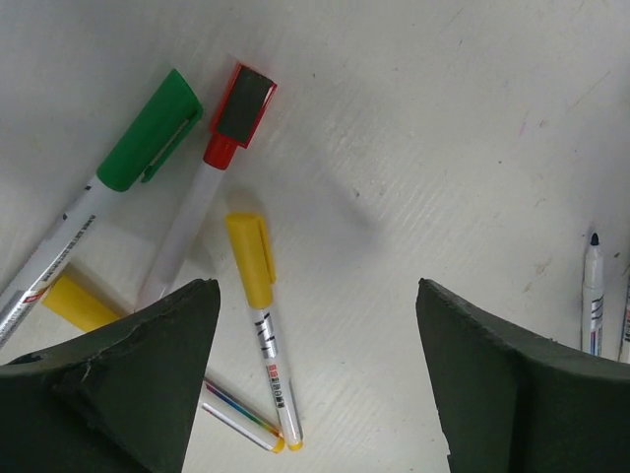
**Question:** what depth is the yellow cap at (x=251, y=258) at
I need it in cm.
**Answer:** About 15 cm from the camera.

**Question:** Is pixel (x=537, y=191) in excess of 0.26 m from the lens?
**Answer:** No.

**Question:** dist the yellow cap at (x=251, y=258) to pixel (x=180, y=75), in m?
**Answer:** roughly 0.07 m

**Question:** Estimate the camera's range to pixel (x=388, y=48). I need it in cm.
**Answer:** 14 cm or so.

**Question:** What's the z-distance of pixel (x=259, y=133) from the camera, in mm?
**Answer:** About 137 mm.

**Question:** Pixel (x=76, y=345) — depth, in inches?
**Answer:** That's 3 in.

